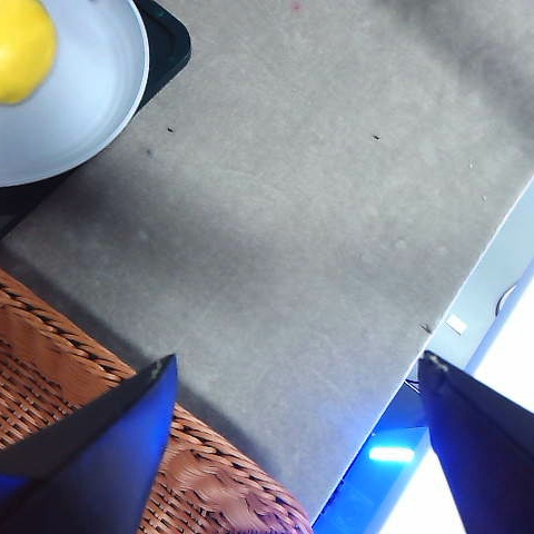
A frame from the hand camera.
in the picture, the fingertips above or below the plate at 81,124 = below
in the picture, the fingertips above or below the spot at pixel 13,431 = above
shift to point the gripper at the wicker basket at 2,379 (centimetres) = left: 18.5; down: 10.5
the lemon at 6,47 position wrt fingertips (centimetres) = left: 19.0; up: 9.1; forward: 24.2
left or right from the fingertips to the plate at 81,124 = left
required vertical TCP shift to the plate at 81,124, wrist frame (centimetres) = up: 4.0
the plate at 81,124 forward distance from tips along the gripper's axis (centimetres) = 27.0
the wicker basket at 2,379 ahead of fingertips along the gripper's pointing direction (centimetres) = 15.8
